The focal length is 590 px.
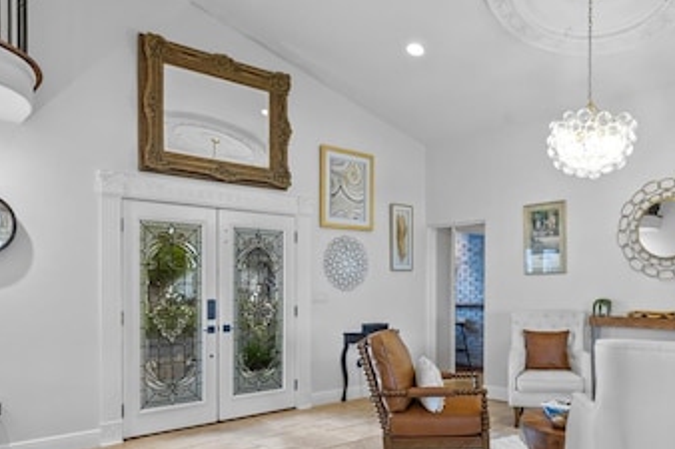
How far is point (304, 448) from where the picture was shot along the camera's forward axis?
4.67 meters

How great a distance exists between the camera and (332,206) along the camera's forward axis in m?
6.64

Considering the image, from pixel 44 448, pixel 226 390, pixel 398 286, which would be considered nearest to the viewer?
pixel 44 448

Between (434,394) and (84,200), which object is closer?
(434,394)

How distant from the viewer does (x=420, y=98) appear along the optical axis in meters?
6.50

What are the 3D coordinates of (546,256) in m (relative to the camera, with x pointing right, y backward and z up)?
(2.26, -6.08, -0.35)

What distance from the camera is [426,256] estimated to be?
7.42 m

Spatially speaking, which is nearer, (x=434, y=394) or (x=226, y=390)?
(x=434, y=394)

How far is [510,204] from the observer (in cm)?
651

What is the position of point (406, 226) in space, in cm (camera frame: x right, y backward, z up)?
(89, -728, -4)

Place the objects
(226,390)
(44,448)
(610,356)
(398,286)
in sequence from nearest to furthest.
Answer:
(610,356) → (44,448) → (226,390) → (398,286)

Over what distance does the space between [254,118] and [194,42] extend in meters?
0.84

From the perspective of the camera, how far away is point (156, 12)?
573cm

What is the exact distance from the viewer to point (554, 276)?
6.00 meters

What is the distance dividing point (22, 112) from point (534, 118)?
4664 mm

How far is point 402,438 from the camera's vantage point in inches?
147

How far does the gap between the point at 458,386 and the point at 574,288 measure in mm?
2514

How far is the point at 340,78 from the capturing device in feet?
21.4

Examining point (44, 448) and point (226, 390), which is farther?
point (226, 390)

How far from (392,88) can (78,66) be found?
2.94 m

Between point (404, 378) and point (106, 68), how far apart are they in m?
3.63

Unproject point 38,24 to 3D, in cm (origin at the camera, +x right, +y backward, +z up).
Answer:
(-227, -512, 151)

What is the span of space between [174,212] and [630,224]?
4.28 metres
